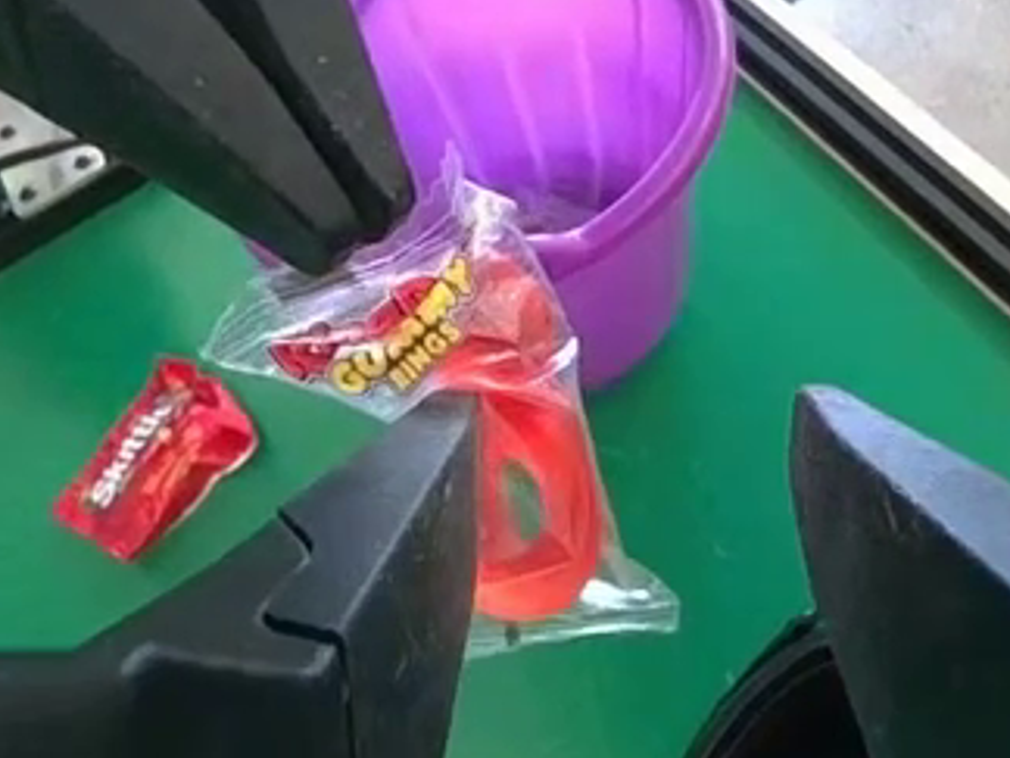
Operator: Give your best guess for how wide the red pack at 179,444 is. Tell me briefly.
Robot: roughly 7.7 centimeters
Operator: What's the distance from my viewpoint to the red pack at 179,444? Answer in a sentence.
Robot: It's 41.0 centimeters away.
